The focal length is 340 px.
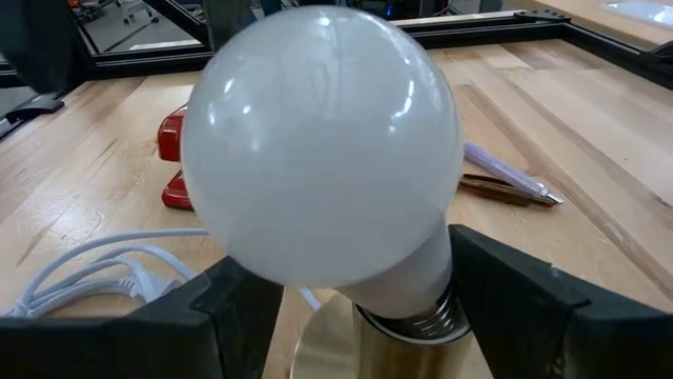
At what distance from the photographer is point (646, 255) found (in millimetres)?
199

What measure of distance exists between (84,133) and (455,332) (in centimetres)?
43.3

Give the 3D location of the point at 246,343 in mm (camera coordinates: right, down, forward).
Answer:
(-19, 32, 73)

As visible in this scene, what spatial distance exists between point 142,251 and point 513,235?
0.775ft

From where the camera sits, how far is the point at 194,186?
0.202ft

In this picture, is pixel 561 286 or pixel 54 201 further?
pixel 54 201

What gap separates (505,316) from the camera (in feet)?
0.252

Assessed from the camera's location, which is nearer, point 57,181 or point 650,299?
point 650,299

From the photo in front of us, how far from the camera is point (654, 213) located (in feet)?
0.736

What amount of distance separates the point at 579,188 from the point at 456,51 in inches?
12.85

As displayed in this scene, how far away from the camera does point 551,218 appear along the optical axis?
227 mm

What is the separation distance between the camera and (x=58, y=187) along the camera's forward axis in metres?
0.298

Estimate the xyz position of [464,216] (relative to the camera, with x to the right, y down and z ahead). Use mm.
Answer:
(88, 17, 235)

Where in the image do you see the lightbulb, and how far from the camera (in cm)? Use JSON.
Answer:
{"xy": [325, 146], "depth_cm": 5.4}

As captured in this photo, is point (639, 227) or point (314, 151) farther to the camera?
point (639, 227)

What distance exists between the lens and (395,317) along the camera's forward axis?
3.49 inches

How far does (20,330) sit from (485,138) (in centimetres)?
32.9

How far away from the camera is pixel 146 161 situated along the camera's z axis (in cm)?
32.2
